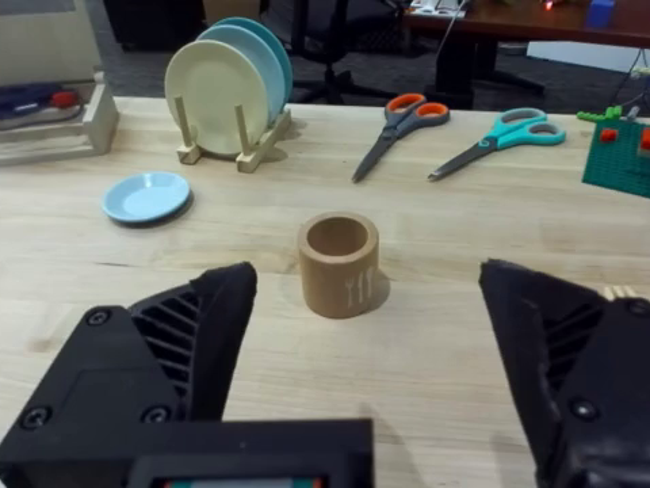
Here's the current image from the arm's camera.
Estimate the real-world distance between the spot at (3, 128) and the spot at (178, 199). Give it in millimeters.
approximately 222 millimeters

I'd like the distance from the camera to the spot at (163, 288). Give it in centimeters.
approximately 40.6 centimeters

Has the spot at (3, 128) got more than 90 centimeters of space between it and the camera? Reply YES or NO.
NO

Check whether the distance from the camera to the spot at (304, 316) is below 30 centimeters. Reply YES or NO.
NO

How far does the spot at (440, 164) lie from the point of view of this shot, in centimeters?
approximately 52.6 centimeters

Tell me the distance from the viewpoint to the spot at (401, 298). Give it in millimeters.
approximately 383 millimeters

